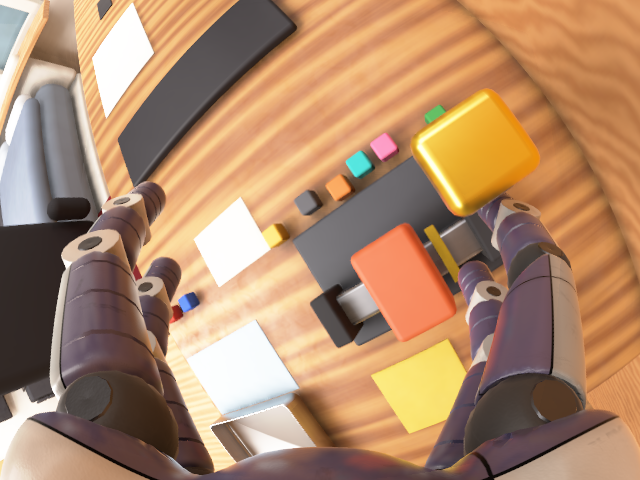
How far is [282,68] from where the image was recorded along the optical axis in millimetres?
438

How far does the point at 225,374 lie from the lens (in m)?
0.53

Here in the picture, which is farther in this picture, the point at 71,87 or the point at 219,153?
the point at 71,87

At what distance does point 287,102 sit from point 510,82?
1.088 feet

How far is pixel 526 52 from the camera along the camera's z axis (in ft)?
0.92

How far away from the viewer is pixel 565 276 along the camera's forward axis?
83 mm

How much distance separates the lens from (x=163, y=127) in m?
0.51

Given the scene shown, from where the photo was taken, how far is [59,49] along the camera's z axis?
1.48 meters

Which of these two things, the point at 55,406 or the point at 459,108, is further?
the point at 55,406

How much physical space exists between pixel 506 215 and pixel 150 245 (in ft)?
2.05

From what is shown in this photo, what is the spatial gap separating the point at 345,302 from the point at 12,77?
259.5 cm

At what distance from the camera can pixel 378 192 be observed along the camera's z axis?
0.38 metres

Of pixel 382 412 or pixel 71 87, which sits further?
pixel 71 87

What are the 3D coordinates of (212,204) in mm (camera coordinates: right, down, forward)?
(-185, -61, 505)

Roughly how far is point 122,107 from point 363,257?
68.7cm

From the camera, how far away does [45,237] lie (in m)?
0.69

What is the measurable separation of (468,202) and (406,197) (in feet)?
0.82

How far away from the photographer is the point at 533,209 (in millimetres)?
146

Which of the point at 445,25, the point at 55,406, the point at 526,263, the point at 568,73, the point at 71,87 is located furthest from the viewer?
the point at 55,406

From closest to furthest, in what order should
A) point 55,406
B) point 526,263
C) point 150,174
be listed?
point 526,263 < point 150,174 < point 55,406

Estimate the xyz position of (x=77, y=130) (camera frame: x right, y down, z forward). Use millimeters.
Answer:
(-1713, -773, 1594)

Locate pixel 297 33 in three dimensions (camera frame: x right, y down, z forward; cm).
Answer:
(-3.7, -33.9, 42.4)

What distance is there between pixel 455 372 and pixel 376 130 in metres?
0.36
